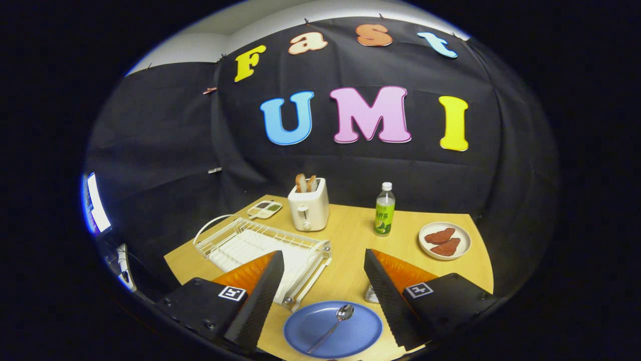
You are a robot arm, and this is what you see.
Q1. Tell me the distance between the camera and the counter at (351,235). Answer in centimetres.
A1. About 53.9cm

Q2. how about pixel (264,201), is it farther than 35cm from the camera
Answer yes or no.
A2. Yes

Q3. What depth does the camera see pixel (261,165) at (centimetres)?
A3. About 89.5cm

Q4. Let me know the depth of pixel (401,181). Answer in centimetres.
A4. About 69.2cm

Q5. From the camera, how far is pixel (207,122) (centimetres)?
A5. About 82.8cm

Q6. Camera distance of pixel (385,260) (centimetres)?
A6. About 11.3cm

